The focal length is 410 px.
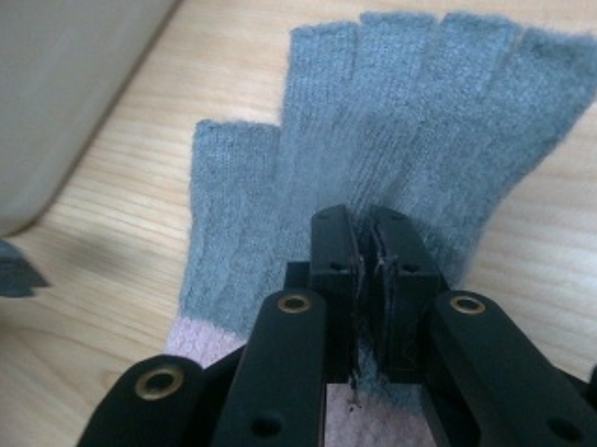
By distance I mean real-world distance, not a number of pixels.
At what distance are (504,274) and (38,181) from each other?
0.198 meters

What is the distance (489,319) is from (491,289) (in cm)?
7.4

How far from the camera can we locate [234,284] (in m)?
0.113

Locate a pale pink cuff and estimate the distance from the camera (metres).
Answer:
(202, 339), 0.113 metres

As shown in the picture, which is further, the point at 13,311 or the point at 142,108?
the point at 142,108

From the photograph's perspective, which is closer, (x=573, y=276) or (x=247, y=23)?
(x=573, y=276)

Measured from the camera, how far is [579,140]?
0.141 m

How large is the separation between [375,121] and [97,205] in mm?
141

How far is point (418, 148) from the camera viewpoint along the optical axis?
0.340ft

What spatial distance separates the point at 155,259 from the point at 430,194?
117 millimetres

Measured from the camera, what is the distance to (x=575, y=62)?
0.095 meters

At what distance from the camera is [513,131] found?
0.102 metres

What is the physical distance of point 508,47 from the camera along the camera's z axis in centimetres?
9.7

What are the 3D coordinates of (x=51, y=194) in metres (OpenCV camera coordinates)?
(-0.116, -0.014, 0.195)

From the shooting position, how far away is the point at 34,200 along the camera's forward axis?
0.189m

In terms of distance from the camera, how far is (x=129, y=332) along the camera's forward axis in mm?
161

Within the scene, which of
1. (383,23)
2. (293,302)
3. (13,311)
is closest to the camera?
(293,302)

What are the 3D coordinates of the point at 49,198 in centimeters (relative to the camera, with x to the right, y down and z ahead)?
(-11.7, -1.2, 19.6)
